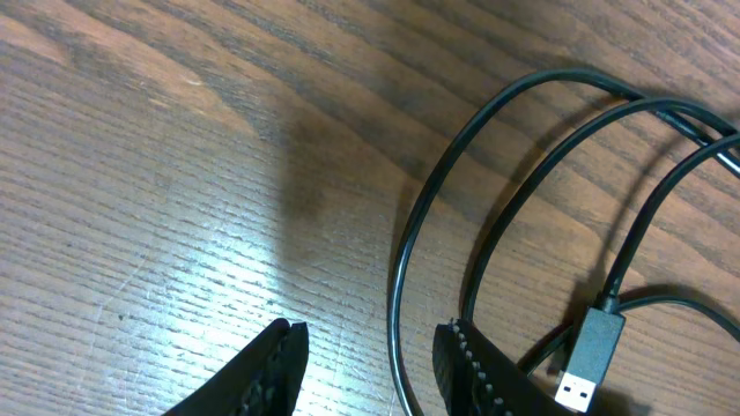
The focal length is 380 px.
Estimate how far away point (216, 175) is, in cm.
12.5
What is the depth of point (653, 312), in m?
0.152
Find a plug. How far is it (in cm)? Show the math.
Position in the image: (599, 333)
Endpoints: (572, 353), (608, 366)
Span in pixels = √((608 - 572)² + (366 - 353)²) = 38 px
Physical span ≈ 1.5 cm
Depth = focal length · physical span / span in pixels = 380 · 1.5 / 38 = 15.0 cm
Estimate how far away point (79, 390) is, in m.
0.130
